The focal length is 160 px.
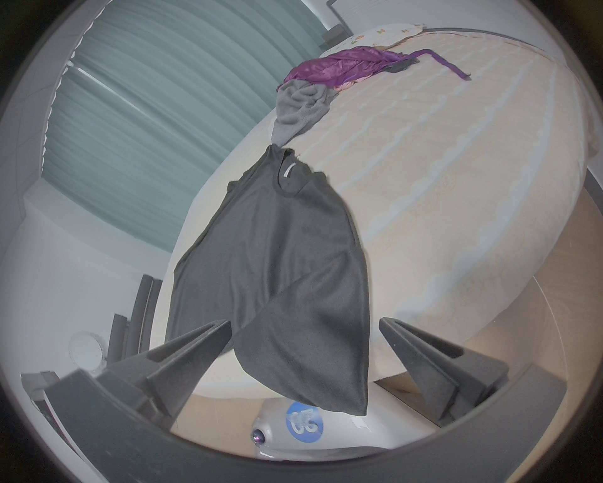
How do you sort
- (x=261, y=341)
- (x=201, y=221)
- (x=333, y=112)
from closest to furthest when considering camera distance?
(x=261, y=341), (x=333, y=112), (x=201, y=221)

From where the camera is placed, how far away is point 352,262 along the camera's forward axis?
143 mm

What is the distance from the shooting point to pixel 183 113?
3.319ft

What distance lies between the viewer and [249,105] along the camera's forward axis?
45.41 inches

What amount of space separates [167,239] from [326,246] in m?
2.636

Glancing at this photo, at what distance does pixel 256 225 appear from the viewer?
0.943 ft

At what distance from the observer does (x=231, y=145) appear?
1.365 meters

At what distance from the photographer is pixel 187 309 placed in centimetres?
34.2

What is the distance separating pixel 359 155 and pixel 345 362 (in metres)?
0.242

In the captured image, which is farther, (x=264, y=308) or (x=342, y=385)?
(x=264, y=308)

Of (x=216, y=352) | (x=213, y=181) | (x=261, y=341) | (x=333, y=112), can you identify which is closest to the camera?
(x=216, y=352)

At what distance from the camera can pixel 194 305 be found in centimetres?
32.2

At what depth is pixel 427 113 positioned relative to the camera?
0.153m

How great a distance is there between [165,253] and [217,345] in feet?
9.316

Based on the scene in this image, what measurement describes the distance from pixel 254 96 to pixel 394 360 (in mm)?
1764

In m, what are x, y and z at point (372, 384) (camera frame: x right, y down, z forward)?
(0.055, 0.110, 0.093)

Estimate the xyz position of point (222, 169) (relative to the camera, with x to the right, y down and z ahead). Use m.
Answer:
(-0.523, -0.469, 0.957)

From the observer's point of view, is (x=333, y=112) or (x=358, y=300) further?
(x=333, y=112)

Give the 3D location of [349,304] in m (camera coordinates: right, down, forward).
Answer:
(0.040, 0.053, 0.129)

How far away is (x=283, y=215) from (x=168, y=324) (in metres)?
0.546

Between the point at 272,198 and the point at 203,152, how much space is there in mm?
1603

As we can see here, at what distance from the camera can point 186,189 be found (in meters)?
1.556

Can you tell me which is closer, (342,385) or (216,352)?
(216,352)
